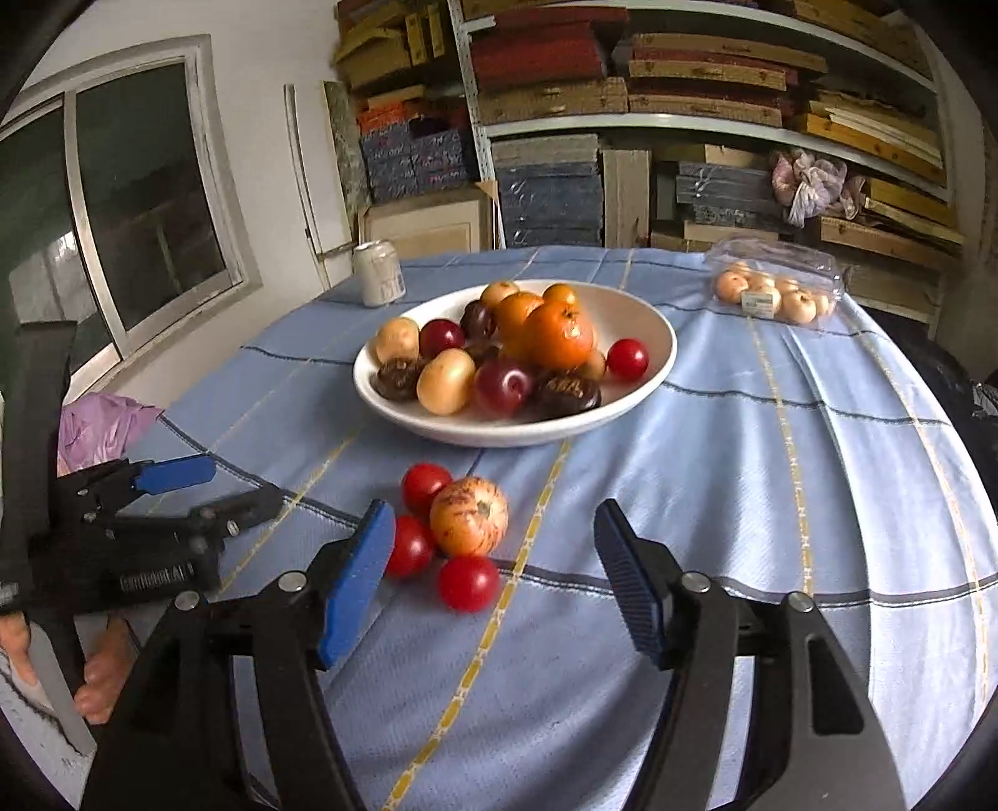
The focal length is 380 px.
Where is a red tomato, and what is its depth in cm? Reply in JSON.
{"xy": [466, 581], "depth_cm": 15.1}
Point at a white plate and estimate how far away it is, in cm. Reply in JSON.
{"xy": [618, 316], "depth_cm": 33.4}
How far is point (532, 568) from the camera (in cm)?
17.4
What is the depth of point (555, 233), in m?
1.30
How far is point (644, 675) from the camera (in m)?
0.12
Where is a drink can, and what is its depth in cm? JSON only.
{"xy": [375, 260], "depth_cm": 47.5}
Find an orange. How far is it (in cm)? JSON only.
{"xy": [559, 333], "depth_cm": 22.7}
